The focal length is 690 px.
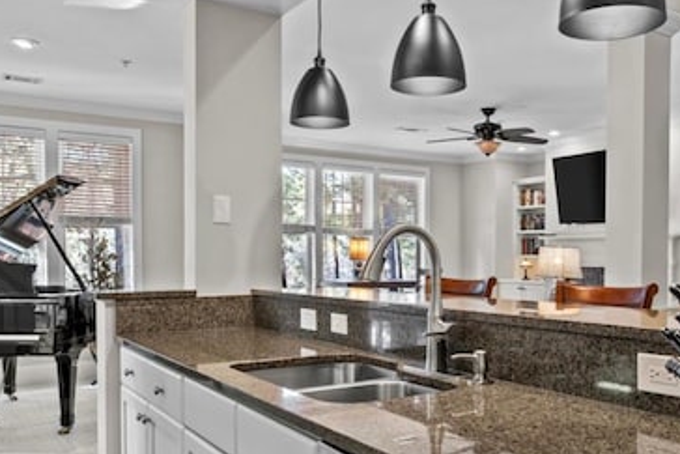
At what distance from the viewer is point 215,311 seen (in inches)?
130

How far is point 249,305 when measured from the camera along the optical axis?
3410 mm

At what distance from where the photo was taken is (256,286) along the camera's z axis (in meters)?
3.51

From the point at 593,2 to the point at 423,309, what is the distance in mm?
1014

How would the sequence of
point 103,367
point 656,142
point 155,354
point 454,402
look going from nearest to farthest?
point 454,402 < point 155,354 < point 103,367 < point 656,142

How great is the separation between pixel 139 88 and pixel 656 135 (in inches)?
182

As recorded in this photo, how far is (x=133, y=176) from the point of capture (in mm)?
7689

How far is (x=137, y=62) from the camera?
5.75 meters

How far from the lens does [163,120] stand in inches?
307

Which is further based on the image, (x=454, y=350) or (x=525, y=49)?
(x=525, y=49)

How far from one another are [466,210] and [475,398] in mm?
9050

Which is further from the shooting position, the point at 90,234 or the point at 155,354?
the point at 90,234

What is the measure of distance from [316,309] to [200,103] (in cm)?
123

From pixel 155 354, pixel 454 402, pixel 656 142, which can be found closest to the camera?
pixel 454 402

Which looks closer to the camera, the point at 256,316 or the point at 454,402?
the point at 454,402

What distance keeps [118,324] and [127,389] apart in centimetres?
32

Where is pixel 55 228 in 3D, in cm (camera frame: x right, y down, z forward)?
(-285, 4, 729)

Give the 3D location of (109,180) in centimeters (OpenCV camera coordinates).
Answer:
(-240, -47, 760)

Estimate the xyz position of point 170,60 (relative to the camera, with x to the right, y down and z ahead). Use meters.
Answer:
(-1.31, -1.30, 5.70)

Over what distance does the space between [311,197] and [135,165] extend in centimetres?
242

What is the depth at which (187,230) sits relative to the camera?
345 cm

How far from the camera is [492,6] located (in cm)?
424

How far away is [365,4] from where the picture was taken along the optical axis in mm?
4306
